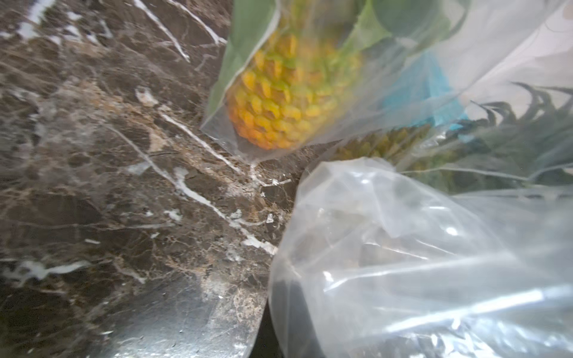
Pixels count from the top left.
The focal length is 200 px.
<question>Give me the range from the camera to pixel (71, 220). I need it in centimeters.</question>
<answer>12.6</answer>
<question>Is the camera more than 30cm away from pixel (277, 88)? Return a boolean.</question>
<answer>False</answer>
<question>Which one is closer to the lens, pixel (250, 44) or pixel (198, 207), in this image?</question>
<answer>pixel (250, 44)</answer>
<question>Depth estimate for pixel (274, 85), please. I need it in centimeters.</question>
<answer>14.0</answer>
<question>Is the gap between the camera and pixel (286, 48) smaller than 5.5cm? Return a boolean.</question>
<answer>False</answer>
